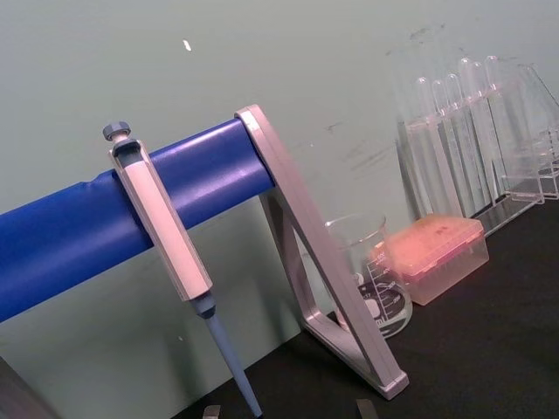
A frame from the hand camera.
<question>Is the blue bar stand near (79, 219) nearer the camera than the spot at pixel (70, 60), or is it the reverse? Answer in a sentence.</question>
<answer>It looks like the blue bar stand near (79, 219) is nearer.</answer>
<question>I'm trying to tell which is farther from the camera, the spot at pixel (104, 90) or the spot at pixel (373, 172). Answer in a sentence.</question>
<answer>The spot at pixel (373, 172) is farther.</answer>
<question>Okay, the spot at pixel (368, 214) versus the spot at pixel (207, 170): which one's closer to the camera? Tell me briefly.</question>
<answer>The spot at pixel (207, 170), by the look of it.</answer>
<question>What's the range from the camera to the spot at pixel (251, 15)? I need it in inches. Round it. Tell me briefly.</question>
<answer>About 18in.</answer>
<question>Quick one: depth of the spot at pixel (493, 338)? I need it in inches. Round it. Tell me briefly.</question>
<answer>Looks like 15in.</answer>
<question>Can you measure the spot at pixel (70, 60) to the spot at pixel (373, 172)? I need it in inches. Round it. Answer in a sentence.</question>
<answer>It's about 17in.</answer>
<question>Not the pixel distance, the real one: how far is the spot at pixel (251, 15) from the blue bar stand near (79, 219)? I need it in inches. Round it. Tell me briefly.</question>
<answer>Close to 14in.</answer>
